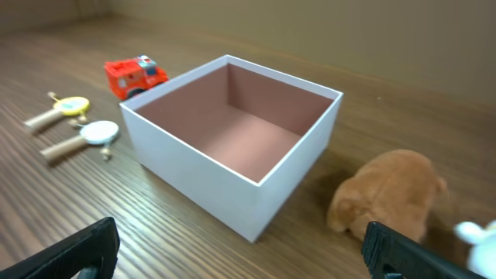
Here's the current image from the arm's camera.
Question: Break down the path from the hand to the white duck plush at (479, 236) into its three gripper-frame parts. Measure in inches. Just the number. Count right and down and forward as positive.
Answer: [8.6, 4.4, 4.1]

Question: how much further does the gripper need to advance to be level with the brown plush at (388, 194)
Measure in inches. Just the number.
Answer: 4.1

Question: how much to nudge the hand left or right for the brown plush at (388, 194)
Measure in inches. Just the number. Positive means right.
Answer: 4.8

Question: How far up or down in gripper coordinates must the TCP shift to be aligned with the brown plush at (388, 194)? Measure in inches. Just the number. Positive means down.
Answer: 2.4

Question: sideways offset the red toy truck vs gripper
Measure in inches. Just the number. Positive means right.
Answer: -7.2

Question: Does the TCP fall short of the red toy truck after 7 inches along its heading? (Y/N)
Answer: Y

